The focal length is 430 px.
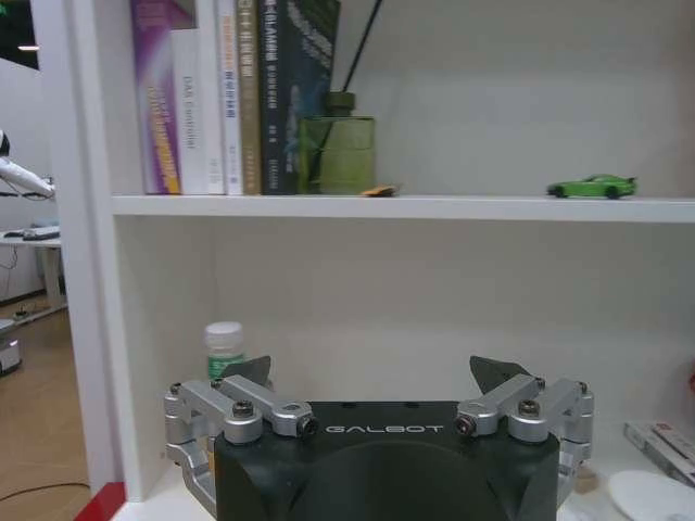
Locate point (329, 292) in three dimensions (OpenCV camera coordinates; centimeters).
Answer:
(-3.1, 4.0, 66.3)

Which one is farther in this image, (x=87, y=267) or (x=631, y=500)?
(x=87, y=267)

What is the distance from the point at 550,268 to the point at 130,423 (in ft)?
1.91

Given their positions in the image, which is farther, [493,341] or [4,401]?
[4,401]

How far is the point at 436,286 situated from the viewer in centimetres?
64.6

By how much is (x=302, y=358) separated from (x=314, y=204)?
357 mm

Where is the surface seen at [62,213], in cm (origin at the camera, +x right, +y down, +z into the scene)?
(-45.9, -8.5, 67.8)

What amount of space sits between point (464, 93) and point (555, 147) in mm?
147

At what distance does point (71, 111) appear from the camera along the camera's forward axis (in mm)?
648

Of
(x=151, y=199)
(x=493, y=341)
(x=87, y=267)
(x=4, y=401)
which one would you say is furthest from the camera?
(x=4, y=401)

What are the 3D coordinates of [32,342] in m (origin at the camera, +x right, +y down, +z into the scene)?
(-2.214, 0.529, 2.957)

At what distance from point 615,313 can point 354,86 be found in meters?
0.51

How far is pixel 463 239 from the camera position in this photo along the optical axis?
0.63 metres

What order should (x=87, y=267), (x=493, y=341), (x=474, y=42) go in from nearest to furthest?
(x=474, y=42)
(x=493, y=341)
(x=87, y=267)

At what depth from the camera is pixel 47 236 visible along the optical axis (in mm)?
3049

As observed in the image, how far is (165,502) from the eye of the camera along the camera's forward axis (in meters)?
0.49

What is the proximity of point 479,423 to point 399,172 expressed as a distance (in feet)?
1.73

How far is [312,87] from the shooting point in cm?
53.3

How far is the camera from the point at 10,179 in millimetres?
2388

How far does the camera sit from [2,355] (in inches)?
95.51

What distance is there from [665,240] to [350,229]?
45.1cm

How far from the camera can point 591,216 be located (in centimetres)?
37.9
